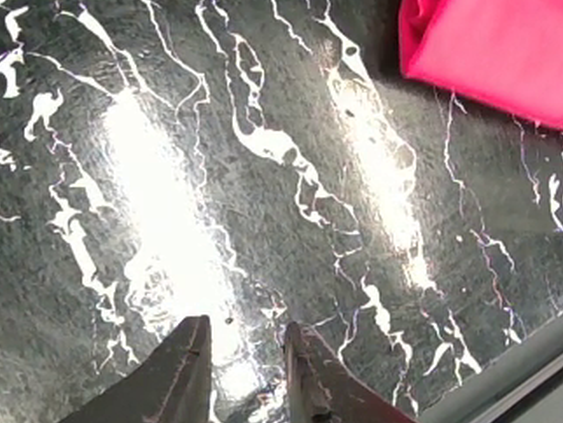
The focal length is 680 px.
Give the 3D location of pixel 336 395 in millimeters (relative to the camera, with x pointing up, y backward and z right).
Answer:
(-27, -100, 8)

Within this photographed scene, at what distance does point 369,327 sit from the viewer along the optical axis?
14.16 inches

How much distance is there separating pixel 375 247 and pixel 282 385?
0.282 feet

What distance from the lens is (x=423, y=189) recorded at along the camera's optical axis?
36.9 centimetres

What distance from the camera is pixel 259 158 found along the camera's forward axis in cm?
32.3

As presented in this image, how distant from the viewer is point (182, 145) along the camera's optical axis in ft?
1.000

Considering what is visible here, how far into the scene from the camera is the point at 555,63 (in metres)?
0.374

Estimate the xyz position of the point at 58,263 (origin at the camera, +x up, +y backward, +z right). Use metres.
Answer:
(-0.022, -0.282, -0.094)

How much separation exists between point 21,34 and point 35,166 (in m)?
0.053

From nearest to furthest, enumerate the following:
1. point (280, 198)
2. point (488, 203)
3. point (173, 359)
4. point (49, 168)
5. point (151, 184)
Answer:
point (173, 359)
point (49, 168)
point (151, 184)
point (280, 198)
point (488, 203)

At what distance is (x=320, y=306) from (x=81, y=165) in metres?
0.138

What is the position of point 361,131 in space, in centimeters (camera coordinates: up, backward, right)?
(4.0, -34.8, 4.0)

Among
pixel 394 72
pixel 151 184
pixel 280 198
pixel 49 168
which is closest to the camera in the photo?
pixel 49 168

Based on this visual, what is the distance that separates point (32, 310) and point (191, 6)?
14.8 centimetres

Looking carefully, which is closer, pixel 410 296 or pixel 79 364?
pixel 79 364

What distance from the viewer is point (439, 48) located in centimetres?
33.9

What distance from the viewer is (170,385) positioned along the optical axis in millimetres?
103

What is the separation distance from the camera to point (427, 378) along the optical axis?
38.1 centimetres

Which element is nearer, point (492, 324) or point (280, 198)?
point (280, 198)

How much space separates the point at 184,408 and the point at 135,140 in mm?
208

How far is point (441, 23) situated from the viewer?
33.3cm

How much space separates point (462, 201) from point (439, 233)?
0.074 ft

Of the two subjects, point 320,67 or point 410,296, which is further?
point 410,296
